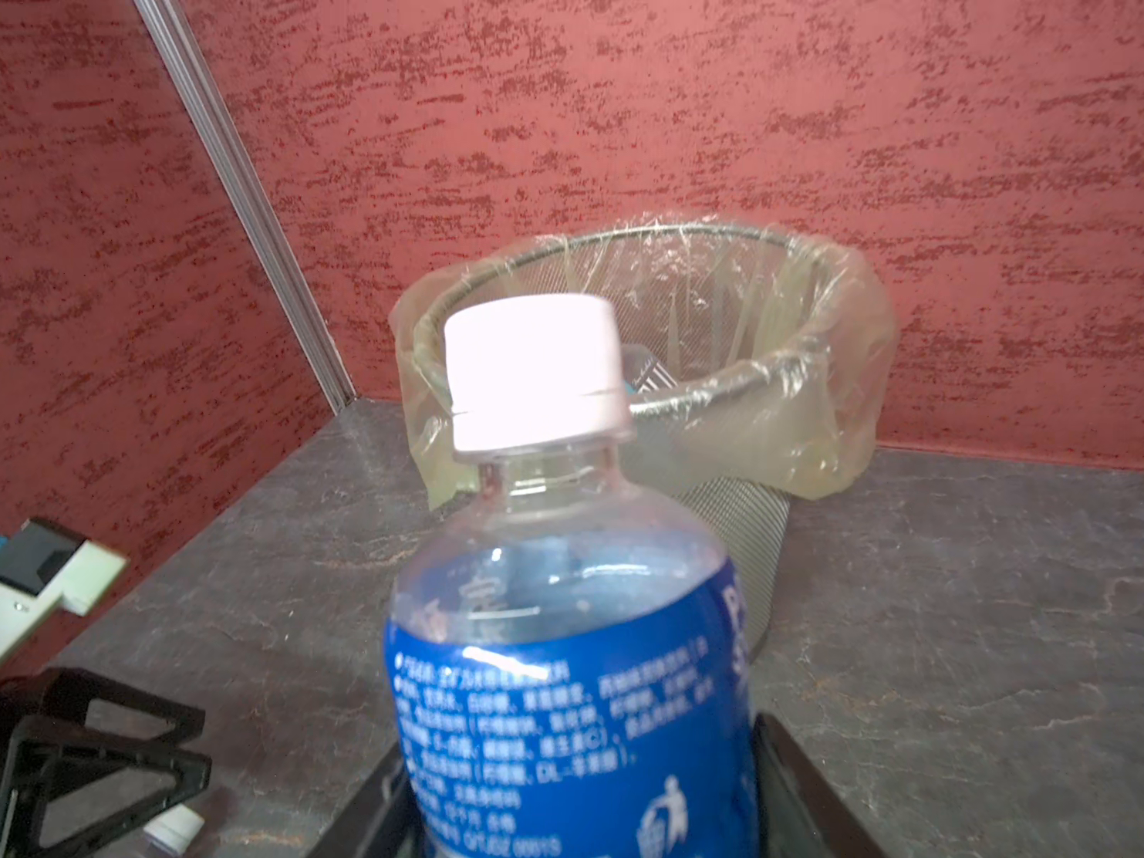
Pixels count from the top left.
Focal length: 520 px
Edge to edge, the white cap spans 2.8cm.
